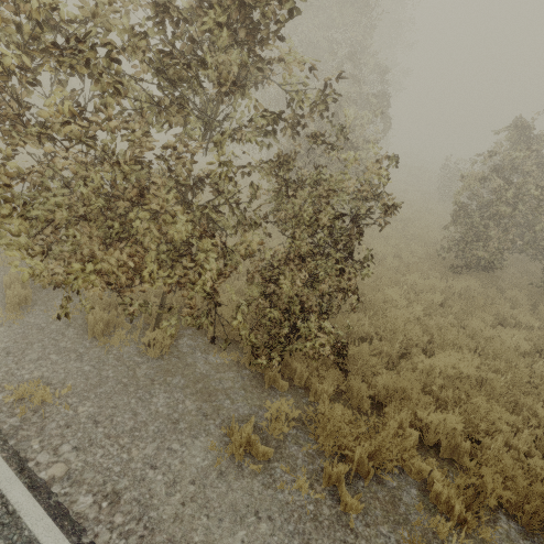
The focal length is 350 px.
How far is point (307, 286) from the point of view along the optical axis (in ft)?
16.8

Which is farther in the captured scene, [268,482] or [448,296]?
[448,296]

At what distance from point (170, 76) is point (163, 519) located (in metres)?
4.59

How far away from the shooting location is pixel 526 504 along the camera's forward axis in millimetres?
4279

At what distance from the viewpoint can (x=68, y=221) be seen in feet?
13.6

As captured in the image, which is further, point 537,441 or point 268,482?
point 537,441

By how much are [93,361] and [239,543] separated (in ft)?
10.8

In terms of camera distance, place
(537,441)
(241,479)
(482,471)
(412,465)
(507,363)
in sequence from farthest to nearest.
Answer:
(507,363), (537,441), (412,465), (482,471), (241,479)

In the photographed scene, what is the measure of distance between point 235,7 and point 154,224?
235 centimetres

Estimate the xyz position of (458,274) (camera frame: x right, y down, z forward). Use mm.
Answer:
(5782, 91, 11613)

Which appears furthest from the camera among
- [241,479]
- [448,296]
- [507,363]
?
[448,296]

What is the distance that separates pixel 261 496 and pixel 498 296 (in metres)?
9.32

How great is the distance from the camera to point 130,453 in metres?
4.09

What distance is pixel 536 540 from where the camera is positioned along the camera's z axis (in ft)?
14.4

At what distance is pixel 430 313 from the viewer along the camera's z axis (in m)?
9.34

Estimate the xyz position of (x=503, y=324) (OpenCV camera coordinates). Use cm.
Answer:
(606, 138, 989)

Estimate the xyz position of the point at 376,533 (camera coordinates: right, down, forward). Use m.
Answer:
(1.11, 2.85, 3.96)

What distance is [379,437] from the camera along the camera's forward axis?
4498 mm

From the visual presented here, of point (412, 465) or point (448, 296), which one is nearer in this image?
point (412, 465)

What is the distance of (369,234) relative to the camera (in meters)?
13.7

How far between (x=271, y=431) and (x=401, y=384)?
7.36 feet

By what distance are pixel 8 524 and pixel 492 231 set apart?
1217 cm

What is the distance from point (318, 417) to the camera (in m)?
4.78
